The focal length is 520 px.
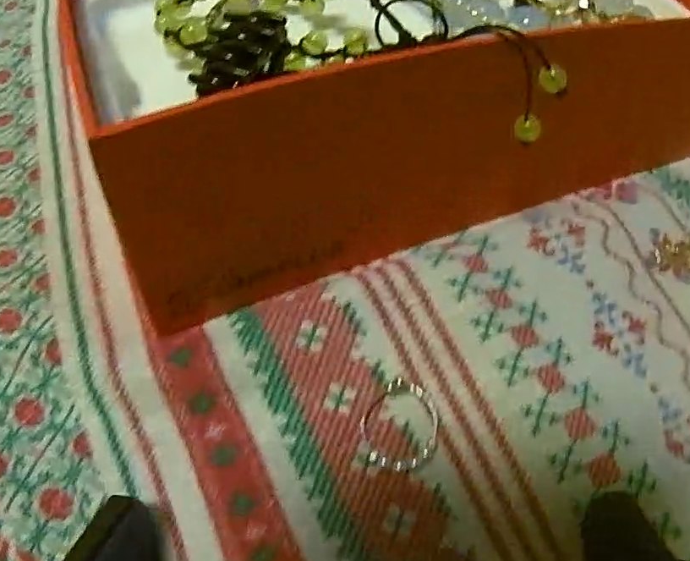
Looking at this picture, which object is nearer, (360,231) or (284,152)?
(284,152)

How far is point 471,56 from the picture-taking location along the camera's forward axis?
0.356 feet

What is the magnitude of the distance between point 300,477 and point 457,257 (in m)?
0.066

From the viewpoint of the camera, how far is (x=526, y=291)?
0.464ft

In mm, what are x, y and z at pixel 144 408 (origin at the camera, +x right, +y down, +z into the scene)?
(-43, 27, 121)

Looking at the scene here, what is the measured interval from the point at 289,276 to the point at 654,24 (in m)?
0.105

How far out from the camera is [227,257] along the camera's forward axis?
4.79 inches

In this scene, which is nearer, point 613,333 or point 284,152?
point 284,152

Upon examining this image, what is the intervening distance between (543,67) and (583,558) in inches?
3.94

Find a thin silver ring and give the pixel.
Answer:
(398, 426)

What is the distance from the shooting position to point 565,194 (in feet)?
0.520

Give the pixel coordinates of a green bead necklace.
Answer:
[238, 7]

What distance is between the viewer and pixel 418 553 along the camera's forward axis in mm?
104

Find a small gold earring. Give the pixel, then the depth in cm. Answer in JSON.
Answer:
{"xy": [678, 254], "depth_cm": 15.1}

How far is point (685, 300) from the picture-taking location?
142mm

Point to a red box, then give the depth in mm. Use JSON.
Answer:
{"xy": [398, 176], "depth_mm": 126}

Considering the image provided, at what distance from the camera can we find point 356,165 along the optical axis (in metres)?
0.118

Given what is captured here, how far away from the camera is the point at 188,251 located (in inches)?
4.55

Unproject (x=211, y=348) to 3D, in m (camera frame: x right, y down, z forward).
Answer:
(-0.029, 0.015, 0.131)

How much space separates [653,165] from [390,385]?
0.367 feet
